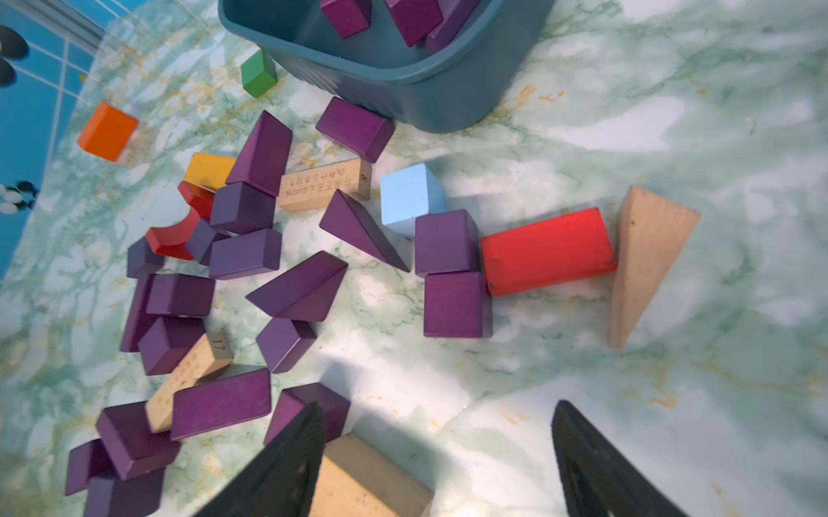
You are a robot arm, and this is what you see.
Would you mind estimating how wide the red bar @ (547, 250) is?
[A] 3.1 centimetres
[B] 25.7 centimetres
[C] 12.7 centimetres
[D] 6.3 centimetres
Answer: A
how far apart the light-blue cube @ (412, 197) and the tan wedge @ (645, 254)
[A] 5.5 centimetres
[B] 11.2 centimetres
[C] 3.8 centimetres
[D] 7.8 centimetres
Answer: B
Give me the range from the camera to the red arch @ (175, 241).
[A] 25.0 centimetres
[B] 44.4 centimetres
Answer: A
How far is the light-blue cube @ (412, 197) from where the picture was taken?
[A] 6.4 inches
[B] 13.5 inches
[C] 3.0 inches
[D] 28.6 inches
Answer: A
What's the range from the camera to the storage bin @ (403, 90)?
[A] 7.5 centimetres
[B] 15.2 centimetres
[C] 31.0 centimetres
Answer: B
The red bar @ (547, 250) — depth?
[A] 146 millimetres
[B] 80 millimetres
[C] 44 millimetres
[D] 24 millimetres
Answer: A
